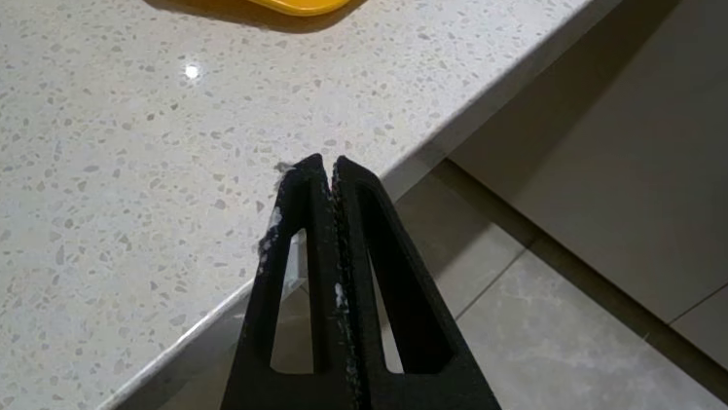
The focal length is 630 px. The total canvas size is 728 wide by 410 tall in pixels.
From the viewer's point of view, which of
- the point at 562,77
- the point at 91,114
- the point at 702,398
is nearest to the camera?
the point at 91,114

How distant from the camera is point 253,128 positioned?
25.6 cm

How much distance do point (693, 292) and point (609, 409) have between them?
0.773 feet

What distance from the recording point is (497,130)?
1.049m

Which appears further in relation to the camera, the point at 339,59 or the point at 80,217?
the point at 339,59

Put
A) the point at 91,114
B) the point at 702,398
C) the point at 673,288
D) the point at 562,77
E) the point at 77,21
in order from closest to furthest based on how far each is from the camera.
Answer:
the point at 91,114, the point at 77,21, the point at 562,77, the point at 673,288, the point at 702,398

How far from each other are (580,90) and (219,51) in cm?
70.6

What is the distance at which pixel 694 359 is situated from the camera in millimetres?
1105

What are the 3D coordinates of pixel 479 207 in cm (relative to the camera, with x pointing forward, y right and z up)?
(124.7, 21.2, -0.5)

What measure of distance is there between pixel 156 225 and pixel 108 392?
0.063 m

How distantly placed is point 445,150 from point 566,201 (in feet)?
2.626

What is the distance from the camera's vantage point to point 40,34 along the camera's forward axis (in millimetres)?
270

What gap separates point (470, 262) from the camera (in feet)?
3.894

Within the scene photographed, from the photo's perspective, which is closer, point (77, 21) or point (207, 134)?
point (207, 134)

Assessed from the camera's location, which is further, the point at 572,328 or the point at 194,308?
the point at 572,328

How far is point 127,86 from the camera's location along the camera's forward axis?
0.260 m

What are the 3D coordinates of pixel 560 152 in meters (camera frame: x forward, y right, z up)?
(0.982, 0.283, 0.078)

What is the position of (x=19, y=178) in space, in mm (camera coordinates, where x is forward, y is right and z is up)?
(231, -136, 11)

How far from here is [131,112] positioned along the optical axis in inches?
9.97

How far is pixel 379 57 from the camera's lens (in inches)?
11.20

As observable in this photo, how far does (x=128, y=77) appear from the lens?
0.263m

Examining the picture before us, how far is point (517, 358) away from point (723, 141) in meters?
0.480

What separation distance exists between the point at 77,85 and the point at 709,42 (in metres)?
0.689
